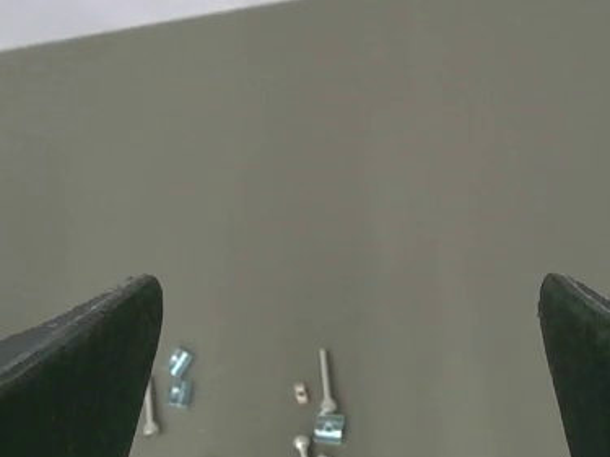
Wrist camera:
Depth reading at the surface at (x=344, y=391)? Use a full sentence.
The surface at (x=344, y=391) appears at a camera distance of 19.0 inches.
What depth does the camera see the surface at (x=238, y=373) at? Use a full sentence.
From where the picture was taken, the surface at (x=238, y=373) is about 20.2 inches away.
Depth of the surface at (x=518, y=430) from the viewer? Use a full sentence.
The surface at (x=518, y=430) sits 17.2 inches from the camera.
between the surface at (x=482, y=38) and the surface at (x=33, y=407) which is further from camera
Use a full sentence.
Between the surface at (x=482, y=38) and the surface at (x=33, y=407), the object deeper in the scene is the surface at (x=482, y=38).
Give me the depth of the surface at (x=254, y=220). Use a full sentence.
The image puts the surface at (x=254, y=220) at a depth of 22.6 inches.
Estimate the camera's range to the surface at (x=132, y=356). Use a full sentence.
The z-distance from the camera to the surface at (x=132, y=356) is 5.3 inches.
